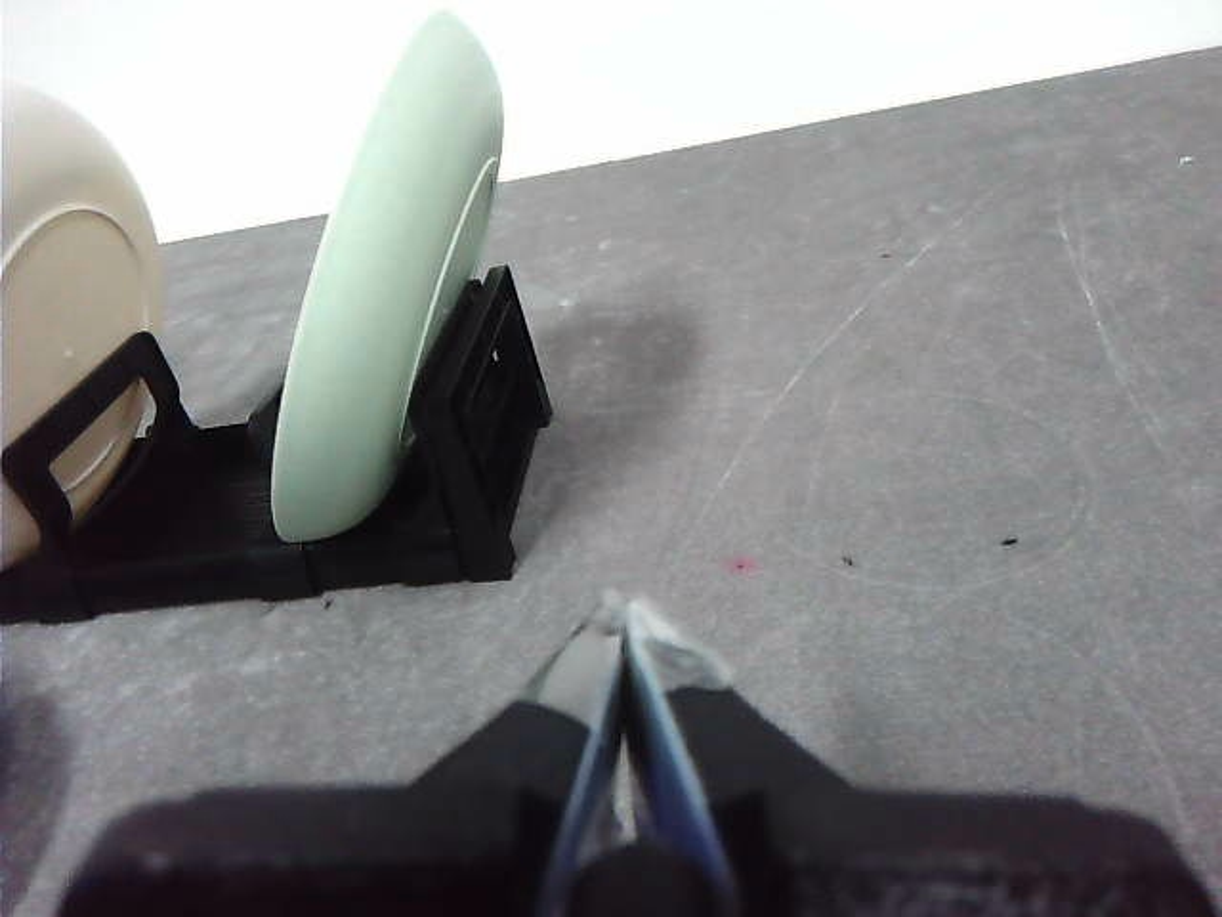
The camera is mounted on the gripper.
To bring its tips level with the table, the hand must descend 11.5 cm.
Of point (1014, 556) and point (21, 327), point (21, 327) is higher.
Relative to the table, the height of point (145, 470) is 2.2 cm.
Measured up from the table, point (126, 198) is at 13.2 cm.
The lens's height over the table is 21.2 cm.
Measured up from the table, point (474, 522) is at 2.7 cm.
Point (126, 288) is 9.8 cm above the table.
